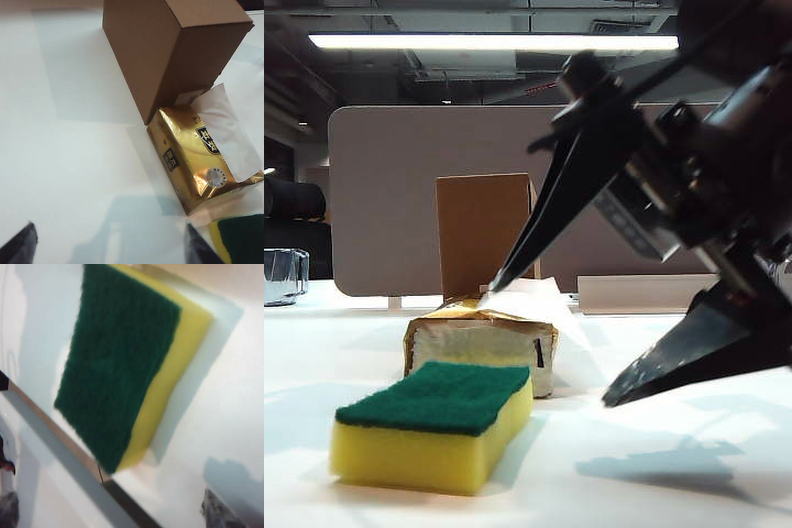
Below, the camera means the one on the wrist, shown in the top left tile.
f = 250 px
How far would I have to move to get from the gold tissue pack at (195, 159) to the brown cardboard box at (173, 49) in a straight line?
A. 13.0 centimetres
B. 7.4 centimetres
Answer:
A
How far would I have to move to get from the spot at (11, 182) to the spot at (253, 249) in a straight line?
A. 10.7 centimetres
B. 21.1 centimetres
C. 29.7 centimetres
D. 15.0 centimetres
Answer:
C
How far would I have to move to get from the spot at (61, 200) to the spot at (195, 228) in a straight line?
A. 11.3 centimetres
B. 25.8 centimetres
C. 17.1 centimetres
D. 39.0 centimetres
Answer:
C
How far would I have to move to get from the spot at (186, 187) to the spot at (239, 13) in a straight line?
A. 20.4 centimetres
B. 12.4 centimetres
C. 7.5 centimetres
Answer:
A
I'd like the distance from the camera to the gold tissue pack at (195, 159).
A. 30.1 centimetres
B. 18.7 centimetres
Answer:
A
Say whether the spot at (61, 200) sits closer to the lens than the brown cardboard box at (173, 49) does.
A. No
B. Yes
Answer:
A
